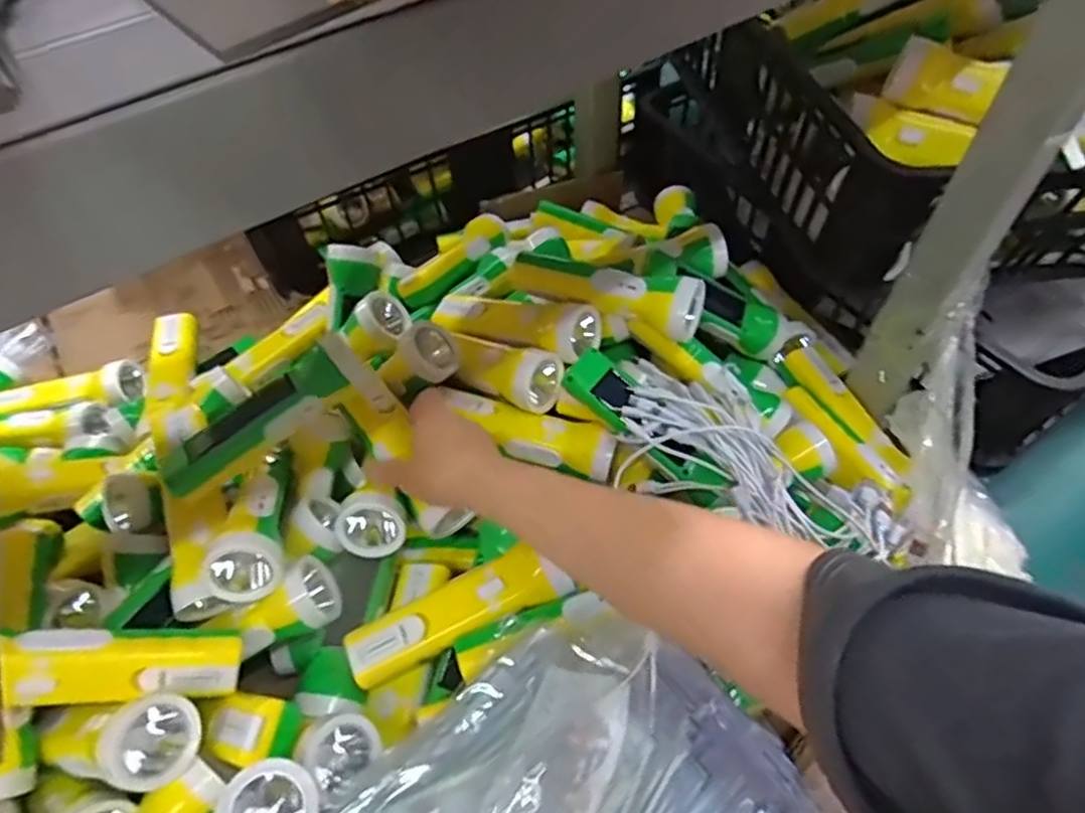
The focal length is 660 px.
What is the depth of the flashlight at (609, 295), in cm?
56.8
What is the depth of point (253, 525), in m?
0.481
